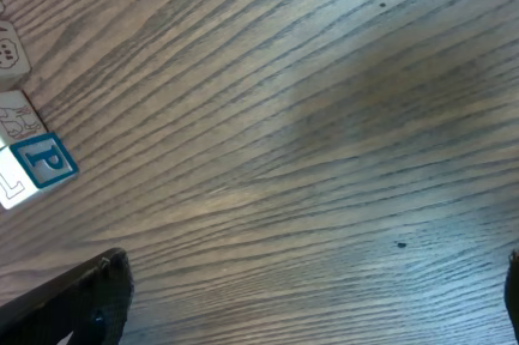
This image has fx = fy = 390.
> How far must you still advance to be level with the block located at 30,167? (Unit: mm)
approximately 113 millimetres
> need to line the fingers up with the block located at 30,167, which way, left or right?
left
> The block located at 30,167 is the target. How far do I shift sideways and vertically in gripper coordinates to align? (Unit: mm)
160 millimetres to the left, 37 millimetres down
